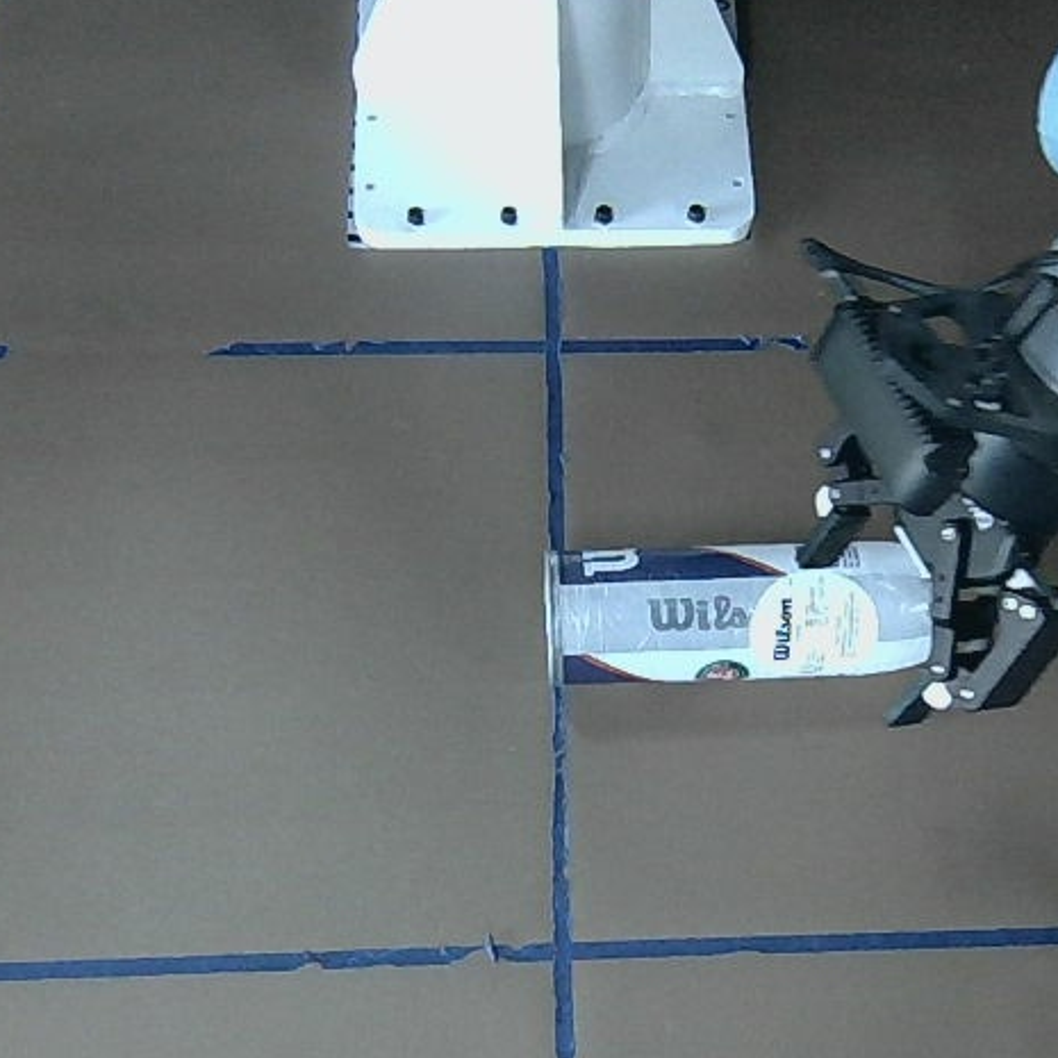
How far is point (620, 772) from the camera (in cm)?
87.9
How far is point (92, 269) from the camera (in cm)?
100.5
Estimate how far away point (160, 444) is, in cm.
95.6
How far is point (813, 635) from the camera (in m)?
0.85
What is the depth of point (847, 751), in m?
0.89
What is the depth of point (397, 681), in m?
0.89
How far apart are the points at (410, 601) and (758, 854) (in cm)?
25.3
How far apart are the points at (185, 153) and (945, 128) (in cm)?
51.5
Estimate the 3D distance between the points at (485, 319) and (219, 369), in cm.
16.9
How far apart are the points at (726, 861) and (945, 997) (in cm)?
13.7
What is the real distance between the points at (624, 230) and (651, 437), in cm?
15.5
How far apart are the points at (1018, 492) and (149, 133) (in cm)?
73.0
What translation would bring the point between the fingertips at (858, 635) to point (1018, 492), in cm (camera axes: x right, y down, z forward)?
4.8, -4.6, -11.5
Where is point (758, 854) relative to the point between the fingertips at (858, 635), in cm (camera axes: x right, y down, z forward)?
-3.8, 10.8, 13.4
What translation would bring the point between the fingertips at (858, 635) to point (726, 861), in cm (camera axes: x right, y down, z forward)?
-5.6, 11.2, 13.2
